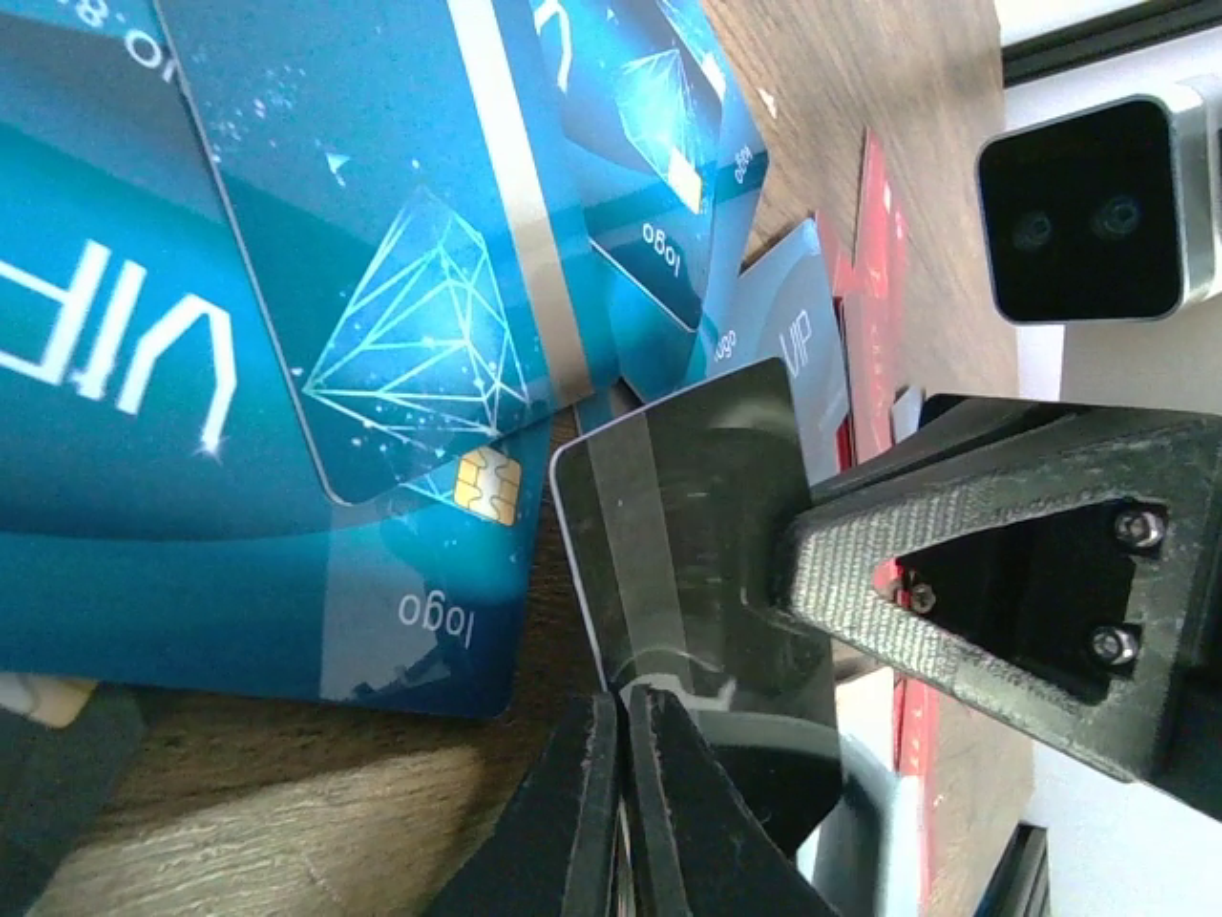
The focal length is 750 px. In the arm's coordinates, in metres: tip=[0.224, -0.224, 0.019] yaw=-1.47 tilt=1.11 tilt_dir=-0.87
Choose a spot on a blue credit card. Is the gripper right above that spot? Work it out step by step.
Blue credit card: pixel (384, 134)
Where the gripper would land: (566, 729)
Offset right in the image ≈ -0.031 m
Offset up in the image ≈ 0.068 m
Image right, in the arm's axes = (cos(yaw), sin(yaw)) = (cos(-1.47), sin(-1.47)) = (0.101, -0.995)
Image up, in the arm's axes = (-sin(yaw), cos(yaw)) = (0.995, 0.101)
Move = offset right · image right + offset up · image up = -0.031 · (0.101, -0.995) + 0.068 · (0.995, 0.101) = (0.065, 0.038) m
New position = tip + move = (0.224, -0.224) + (0.065, 0.038) = (0.289, -0.186) m
Length of the move = √(0.065² + 0.038²) = 0.075 m
Lined up (within 0.02 m)? 0.075 ≥ 0.02, so no
